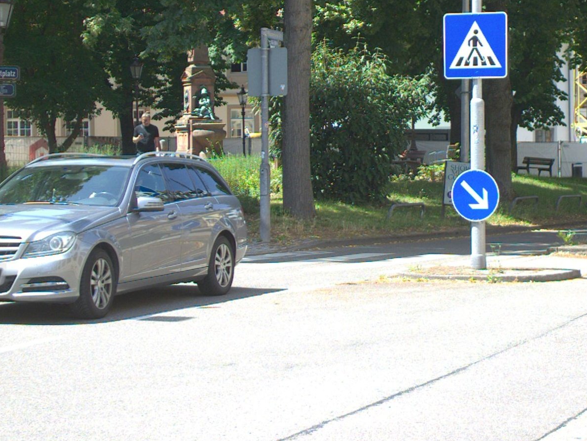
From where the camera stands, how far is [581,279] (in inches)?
765

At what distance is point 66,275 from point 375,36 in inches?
990

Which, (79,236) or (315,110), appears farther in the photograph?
(315,110)

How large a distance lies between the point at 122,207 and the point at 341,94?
19.0 m

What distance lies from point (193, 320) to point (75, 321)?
1.00m

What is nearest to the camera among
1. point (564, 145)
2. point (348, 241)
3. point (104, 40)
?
point (348, 241)

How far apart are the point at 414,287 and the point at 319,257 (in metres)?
5.85

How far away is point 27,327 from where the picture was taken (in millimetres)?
13980

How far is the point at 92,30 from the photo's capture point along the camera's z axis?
58850 millimetres

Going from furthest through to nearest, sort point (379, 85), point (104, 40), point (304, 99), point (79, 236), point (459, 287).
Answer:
point (104, 40)
point (379, 85)
point (304, 99)
point (459, 287)
point (79, 236)

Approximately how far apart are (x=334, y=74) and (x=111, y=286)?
20.6 metres

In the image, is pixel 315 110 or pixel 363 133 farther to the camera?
pixel 363 133

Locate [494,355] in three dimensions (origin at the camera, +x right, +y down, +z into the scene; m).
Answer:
(1.46, 0.97, 12.39)

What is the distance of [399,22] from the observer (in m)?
38.9

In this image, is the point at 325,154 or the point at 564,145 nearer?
the point at 325,154

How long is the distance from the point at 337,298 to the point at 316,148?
1274cm

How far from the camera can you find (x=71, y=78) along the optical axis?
56.9m

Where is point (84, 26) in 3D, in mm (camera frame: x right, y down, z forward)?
(-7236, -6673, 58666)

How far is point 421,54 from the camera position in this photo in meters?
40.5

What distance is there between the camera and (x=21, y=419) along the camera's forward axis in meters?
9.45

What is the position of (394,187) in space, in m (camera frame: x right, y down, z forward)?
(2.11, -0.68, 35.49)

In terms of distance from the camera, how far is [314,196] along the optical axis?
29.2 meters

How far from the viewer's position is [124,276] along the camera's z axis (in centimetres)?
1499
